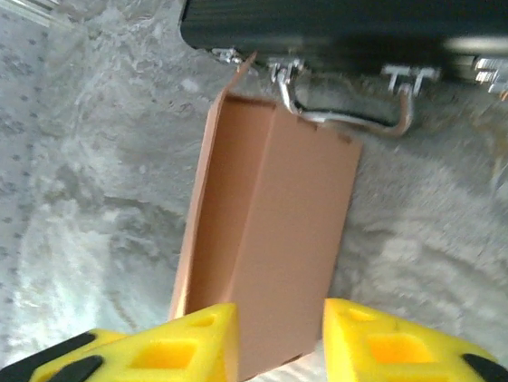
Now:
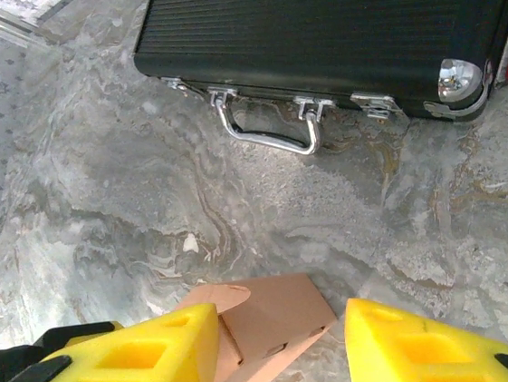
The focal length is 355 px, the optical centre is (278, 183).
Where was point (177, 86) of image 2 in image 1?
[231, 59]
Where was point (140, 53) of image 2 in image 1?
[188, 21]
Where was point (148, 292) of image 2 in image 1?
hidden
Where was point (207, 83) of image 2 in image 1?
[268, 54]
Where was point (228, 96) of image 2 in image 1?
[293, 69]
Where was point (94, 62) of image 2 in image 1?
[124, 38]
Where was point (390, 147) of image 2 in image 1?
[502, 126]
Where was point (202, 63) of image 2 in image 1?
[267, 29]
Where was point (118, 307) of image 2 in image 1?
[160, 302]
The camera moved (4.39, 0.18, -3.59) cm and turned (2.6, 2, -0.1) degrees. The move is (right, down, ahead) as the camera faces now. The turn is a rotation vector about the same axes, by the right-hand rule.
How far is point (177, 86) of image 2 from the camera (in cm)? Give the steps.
In image 1: (231, 59)
Lens distortion: small
Corrected for the turn = (231, 59) rotated by (-2.6, -2, 0.1) degrees = (219, 76)
Parallax in x = 219 - 177 = 42 px
Pixels from centre = 219 - 278 = -59 px
Depth = (focal length * move right - pixels from centre * move ahead) / parallax = (355 * 4.39 - (-59) * (-3.59)) / 42 = (1558.45 - 211.81) / 42 = 1346.64 / 42 = 32.1 cm
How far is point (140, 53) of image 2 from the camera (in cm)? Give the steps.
In image 1: (188, 21)
Lens distortion: small
Corrected for the turn = (188, 21) rotated by (-2.6, -2, 0.1) degrees = (177, 39)
Parallax in x = 177 - 140 = 37 px
Pixels from centre = 177 - 278 = -101 px
Depth = (focal length * move right - pixels from centre * move ahead) / parallax = (355 * 4.39 - (-101) * (-3.59)) / 37 = (1558.45 - 362.59) / 37 = 1195.86 / 37 = 32.3 cm
